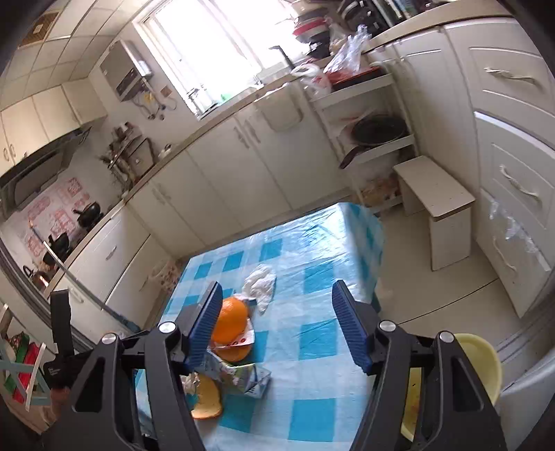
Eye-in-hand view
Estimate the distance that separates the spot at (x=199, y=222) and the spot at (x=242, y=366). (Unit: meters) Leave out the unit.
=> 1.33
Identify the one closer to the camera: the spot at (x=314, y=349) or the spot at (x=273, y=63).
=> spot at (x=314, y=349)
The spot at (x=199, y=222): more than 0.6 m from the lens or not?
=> yes
